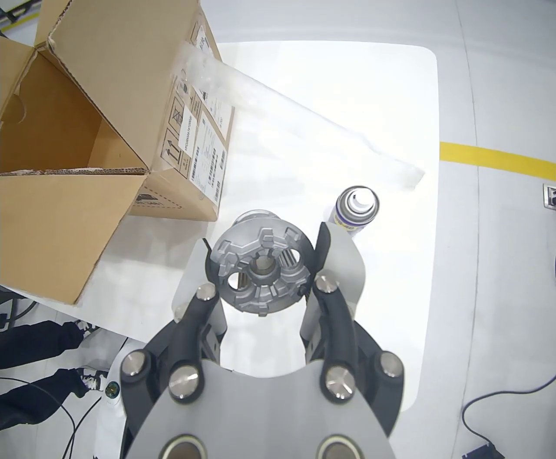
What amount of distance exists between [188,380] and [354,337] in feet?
0.16

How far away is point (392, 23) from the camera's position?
3.562 ft

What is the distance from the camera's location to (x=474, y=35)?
3.267 ft

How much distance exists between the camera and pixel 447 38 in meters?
1.02

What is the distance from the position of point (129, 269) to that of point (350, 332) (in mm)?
394

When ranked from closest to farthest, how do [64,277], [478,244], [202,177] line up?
[64,277] < [202,177] < [478,244]

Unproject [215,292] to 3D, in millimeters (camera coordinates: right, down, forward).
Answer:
(-22, 25, 87)

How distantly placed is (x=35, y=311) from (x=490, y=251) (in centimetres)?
222.1

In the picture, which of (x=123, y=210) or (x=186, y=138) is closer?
(x=123, y=210)

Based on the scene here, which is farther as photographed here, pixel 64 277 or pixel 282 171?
pixel 282 171

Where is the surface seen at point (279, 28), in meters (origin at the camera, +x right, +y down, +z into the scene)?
(0.057, -1.248, 1.184)

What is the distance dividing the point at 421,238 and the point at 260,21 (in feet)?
5.44

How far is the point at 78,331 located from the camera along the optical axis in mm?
919

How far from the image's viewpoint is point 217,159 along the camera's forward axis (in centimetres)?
33.3

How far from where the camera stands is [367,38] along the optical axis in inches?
42.80

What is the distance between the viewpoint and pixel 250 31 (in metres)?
1.21

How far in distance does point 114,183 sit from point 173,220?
0.17 metres

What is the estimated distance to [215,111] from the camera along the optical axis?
30.7 centimetres

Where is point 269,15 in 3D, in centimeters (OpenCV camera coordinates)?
(0.2, -139.2, 122.3)

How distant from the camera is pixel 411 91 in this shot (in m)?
0.33

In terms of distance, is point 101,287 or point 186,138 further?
point 101,287

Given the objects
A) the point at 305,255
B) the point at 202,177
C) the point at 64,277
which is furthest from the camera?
the point at 202,177

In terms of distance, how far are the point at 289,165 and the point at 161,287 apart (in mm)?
288
